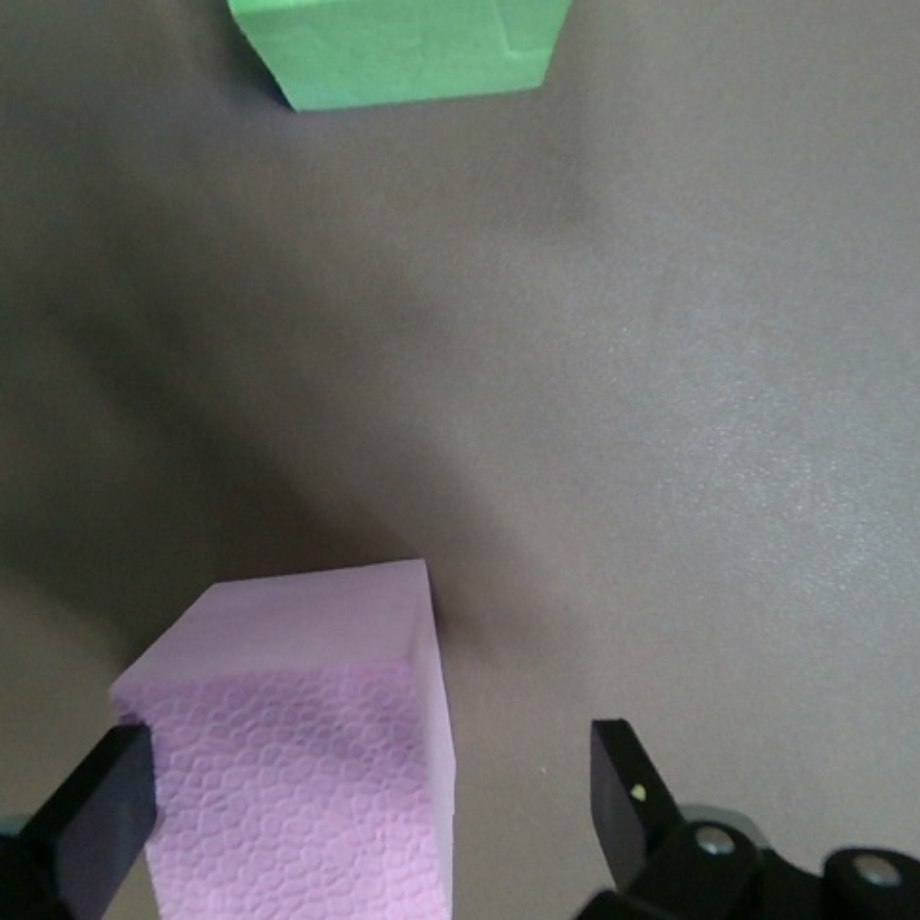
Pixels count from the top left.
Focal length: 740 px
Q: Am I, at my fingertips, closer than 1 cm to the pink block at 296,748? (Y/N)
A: N
